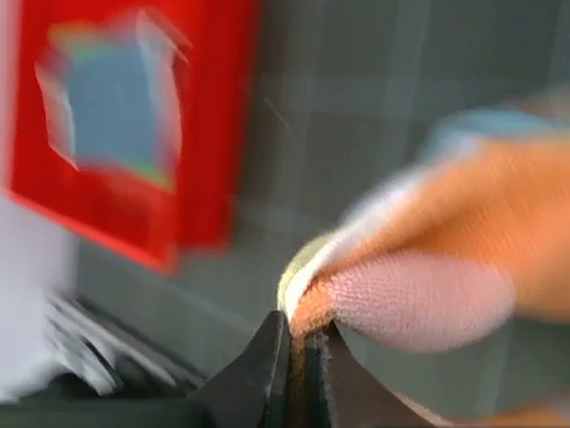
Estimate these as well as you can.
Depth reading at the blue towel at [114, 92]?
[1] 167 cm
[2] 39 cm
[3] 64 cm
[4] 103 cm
[3]
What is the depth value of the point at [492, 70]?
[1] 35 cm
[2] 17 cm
[1]
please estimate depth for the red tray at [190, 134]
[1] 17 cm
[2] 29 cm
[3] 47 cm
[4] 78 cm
[3]
